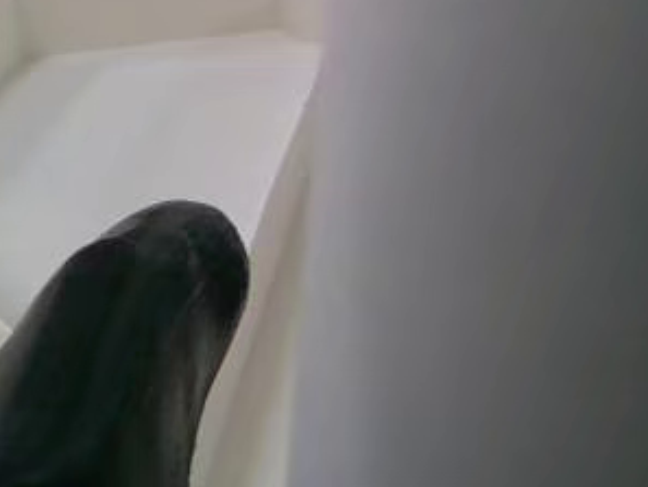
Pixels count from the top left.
[request] What's the camera's distance to pixel (629, 73)? A rough figure will do. Say it as you would aloud.
[reply] seventy-seven millimetres
[request] Give the 3D distance separating pixel (583, 7) and pixel (14, 335). A rough figure will do. Say it as you would aloud.
[reply] sixty-three millimetres
[request] What distance is there between pixel (601, 110) and pixel (73, 295)? A rough figure will do. Say it as you would aloud.
[reply] fifty millimetres
[request] Find the distance between pixel (618, 223) and the camera. A rough figure will do. Say it as you would aloud.
[reply] eighty-three millimetres
[request] Estimate the camera's range to pixel (583, 7). A rough figure will do. Say it as you would aloud.
[reply] eighty-three millimetres
[request] Where along the depth axis is pixel (14, 335), counting from the camera? A rough figure will do. Say it as you would aloud.
[reply] eighty-four millimetres
